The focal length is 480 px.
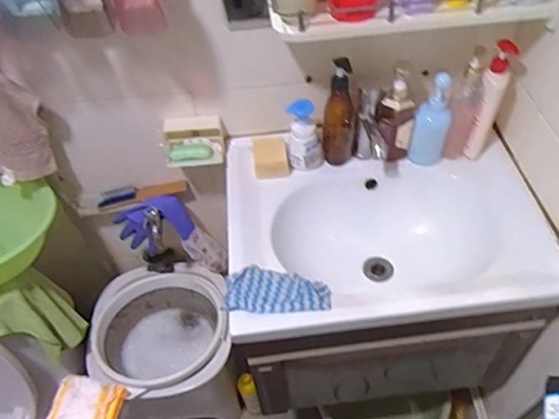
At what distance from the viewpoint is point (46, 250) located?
47.75 inches

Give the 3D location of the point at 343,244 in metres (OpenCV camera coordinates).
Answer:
(0.147, 0.080, 1.071)

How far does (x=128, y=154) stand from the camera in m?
1.13

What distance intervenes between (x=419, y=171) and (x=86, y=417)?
0.81 meters

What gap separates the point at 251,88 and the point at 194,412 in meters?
1.01

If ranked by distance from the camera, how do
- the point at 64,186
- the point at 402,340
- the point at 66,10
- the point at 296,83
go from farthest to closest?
the point at 64,186
the point at 296,83
the point at 402,340
the point at 66,10

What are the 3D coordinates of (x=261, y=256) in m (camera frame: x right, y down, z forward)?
(-0.029, 0.086, 0.875)

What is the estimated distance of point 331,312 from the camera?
0.79 metres

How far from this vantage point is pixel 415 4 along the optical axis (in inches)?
31.44

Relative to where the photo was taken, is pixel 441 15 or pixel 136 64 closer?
pixel 441 15

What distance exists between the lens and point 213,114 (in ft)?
3.50

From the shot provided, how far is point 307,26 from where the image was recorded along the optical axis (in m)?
0.81

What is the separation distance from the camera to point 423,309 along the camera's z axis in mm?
780

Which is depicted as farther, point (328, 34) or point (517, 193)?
point (517, 193)

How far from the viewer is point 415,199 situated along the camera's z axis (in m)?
1.05

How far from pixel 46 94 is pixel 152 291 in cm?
58.9

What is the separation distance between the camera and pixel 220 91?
102.6 cm

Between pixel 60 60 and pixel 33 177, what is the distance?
0.860 feet

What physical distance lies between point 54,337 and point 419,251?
817mm

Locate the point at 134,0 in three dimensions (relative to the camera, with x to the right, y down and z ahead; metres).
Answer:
(-0.216, -0.316, 0.759)

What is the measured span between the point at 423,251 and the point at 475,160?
233 millimetres

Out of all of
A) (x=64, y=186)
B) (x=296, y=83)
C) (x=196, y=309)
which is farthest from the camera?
(x=196, y=309)

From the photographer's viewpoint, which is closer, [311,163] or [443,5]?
[443,5]
